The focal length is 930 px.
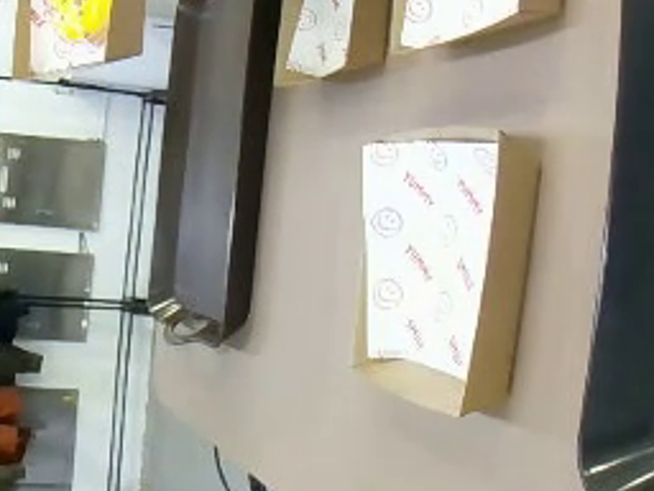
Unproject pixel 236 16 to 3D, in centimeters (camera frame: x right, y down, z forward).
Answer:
(-8.8, -23.0, 90.7)

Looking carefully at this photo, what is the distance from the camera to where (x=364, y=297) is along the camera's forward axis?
575 mm

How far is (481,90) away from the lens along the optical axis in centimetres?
51.7

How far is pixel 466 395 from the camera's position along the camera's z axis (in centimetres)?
46.2

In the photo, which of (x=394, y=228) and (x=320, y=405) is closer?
(x=394, y=228)

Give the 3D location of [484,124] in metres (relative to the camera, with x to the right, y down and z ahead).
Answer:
(0.088, -0.069, 0.514)

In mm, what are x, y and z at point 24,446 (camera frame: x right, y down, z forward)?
(-1373, 892, 3973)

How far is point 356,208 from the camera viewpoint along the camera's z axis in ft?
2.143

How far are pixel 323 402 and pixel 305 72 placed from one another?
0.254 meters

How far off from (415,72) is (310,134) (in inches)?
6.38

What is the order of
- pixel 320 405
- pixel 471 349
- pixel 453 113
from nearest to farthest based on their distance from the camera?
pixel 471 349 < pixel 453 113 < pixel 320 405

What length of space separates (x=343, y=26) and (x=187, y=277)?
0.435 meters

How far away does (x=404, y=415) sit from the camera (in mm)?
560

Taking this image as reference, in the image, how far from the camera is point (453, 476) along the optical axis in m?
0.504

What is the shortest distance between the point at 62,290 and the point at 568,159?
4.077 meters

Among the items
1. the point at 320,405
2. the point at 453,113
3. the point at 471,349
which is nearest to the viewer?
the point at 471,349

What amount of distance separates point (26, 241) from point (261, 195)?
364.9 cm

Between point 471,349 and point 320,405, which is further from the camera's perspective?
point 320,405

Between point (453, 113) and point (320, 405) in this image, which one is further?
point (320, 405)

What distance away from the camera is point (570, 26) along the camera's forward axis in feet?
1.468

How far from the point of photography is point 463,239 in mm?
488

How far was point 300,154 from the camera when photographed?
2.465 ft

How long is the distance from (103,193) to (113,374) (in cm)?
87.0
